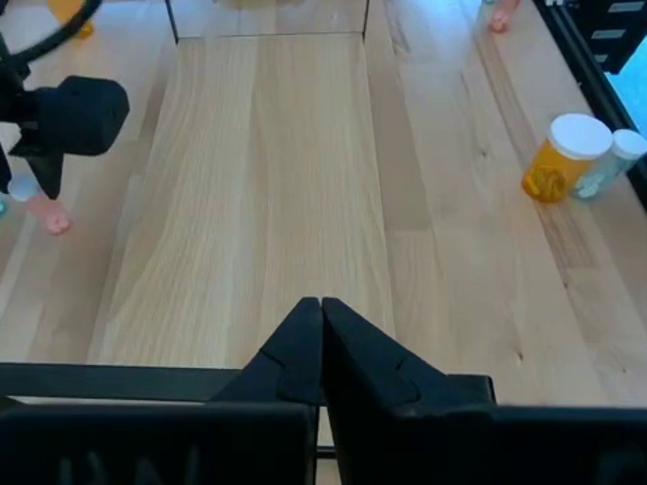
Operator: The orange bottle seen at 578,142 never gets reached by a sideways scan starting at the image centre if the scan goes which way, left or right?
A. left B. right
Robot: A
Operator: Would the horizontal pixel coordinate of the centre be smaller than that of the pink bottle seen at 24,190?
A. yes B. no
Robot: B
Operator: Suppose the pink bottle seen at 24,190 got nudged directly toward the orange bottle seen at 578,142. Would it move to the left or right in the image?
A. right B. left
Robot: A
